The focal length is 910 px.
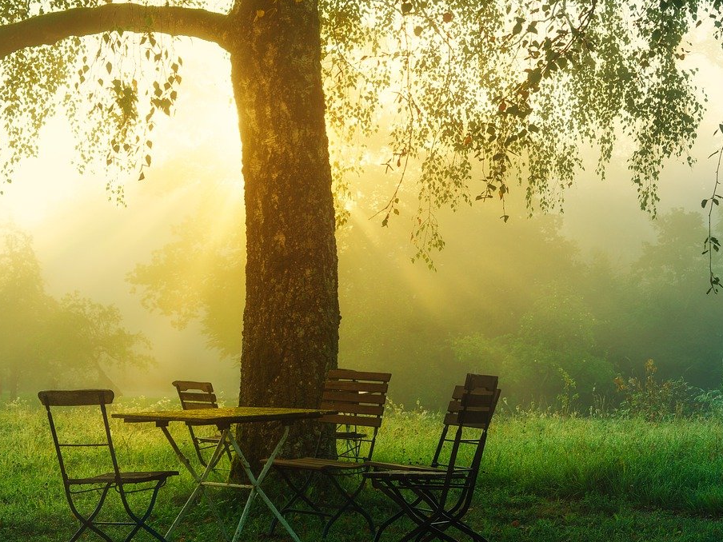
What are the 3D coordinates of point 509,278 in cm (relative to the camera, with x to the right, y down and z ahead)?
(640, 33, 3913)

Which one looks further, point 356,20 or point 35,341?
point 35,341

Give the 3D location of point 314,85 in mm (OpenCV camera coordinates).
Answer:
(-451, -1794, 8780)

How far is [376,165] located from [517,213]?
7.25 metres

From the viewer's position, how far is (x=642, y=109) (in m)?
12.9

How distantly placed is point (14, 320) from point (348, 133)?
38678 mm

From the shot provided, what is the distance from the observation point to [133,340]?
156ft

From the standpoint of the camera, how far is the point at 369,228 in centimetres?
3640

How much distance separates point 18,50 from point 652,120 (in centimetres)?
875

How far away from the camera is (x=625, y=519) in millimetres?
8029

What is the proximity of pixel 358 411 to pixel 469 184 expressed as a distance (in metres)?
34.4

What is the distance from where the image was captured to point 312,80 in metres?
8.76

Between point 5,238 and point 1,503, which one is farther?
point 5,238

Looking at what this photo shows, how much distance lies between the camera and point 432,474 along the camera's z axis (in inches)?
236

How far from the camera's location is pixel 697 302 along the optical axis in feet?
156

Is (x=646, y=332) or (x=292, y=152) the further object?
(x=646, y=332)

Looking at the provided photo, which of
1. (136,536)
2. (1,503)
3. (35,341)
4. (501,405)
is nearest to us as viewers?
(136,536)

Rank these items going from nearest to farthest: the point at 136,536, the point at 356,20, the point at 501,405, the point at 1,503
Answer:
the point at 136,536 → the point at 1,503 → the point at 356,20 → the point at 501,405

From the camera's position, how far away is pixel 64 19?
10.1m

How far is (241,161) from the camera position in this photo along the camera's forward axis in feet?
29.7

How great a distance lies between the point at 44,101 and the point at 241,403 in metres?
7.13

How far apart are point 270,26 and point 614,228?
2541 inches

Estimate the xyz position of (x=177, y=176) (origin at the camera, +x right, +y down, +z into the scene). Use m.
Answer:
(-8.11, -4.17, 40.19)
